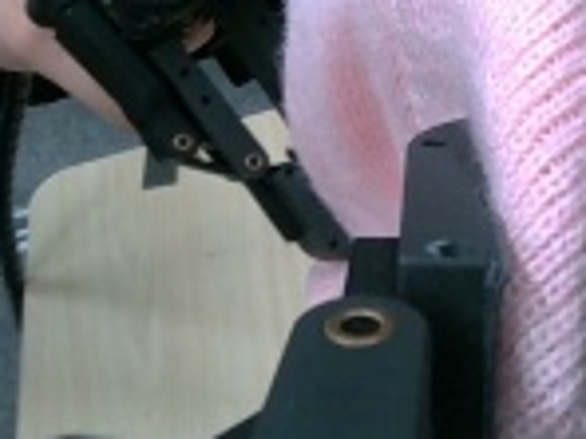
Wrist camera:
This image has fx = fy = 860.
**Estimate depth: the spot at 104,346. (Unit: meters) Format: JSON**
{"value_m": 0.495}

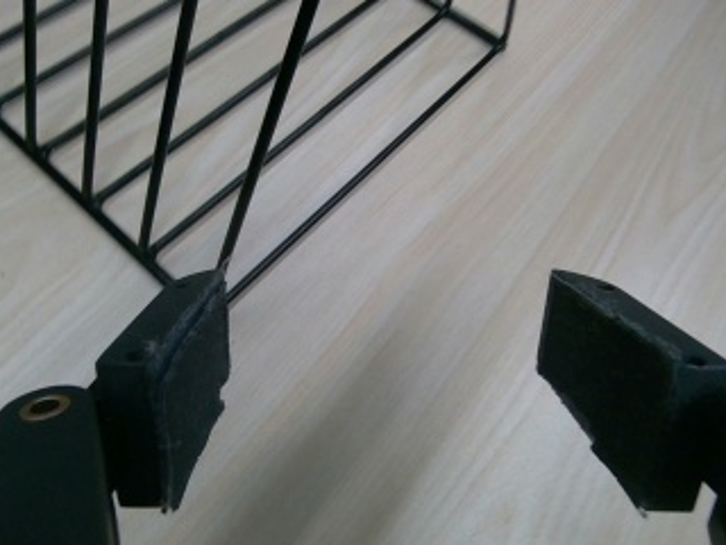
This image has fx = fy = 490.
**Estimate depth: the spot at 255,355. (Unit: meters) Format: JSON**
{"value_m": 0.167}

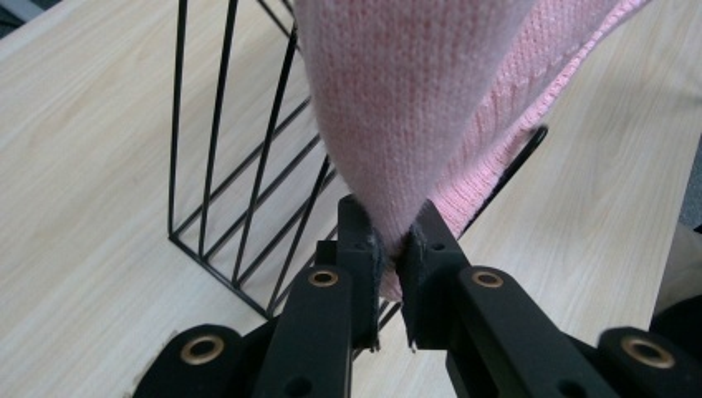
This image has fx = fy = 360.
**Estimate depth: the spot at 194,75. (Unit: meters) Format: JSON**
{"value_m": 0.336}

